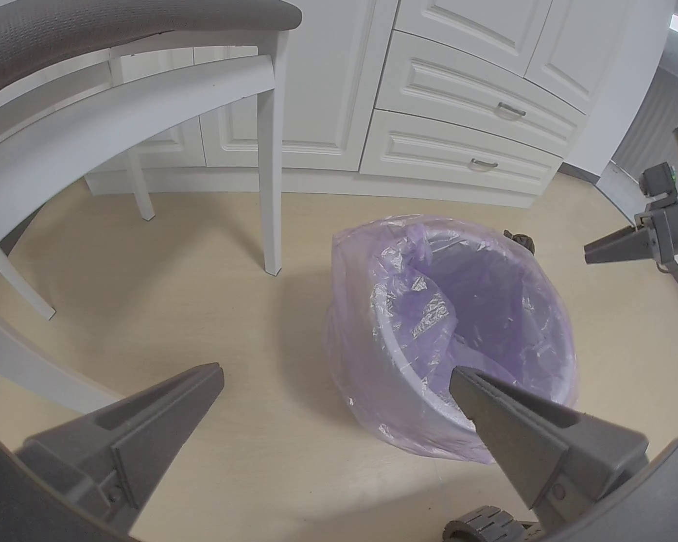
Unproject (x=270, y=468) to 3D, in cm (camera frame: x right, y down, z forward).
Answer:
(-9.3, 27.6, 29.6)

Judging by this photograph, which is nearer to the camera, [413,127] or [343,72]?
[343,72]

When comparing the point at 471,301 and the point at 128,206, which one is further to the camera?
the point at 128,206

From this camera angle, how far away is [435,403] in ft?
0.54

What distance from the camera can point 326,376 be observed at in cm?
39.6

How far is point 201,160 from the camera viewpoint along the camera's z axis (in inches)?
21.29

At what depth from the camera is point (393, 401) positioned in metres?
0.19

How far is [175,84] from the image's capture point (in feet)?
0.39

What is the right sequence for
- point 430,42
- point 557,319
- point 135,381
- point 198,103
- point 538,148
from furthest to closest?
point 538,148 → point 430,42 → point 135,381 → point 557,319 → point 198,103

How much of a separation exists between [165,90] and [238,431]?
40.3 centimetres

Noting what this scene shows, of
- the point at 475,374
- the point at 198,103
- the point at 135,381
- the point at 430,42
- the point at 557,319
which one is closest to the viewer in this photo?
the point at 475,374

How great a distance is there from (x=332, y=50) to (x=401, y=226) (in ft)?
1.39

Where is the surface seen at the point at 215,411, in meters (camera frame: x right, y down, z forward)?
(-0.182, 0.212, 0.329)

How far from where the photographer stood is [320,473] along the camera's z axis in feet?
0.99

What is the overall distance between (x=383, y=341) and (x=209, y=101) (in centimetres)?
23.3

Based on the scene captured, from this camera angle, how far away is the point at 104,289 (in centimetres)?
39.8

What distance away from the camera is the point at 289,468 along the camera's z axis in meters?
0.30

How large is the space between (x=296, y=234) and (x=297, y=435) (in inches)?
16.38

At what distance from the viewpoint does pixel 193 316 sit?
1.356 ft

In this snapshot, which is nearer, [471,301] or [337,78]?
[471,301]

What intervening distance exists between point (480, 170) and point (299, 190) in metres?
0.57

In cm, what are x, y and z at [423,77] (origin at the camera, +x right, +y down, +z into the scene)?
(19.5, -43.7, 46.0)

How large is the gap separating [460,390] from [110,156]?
21.0 centimetres
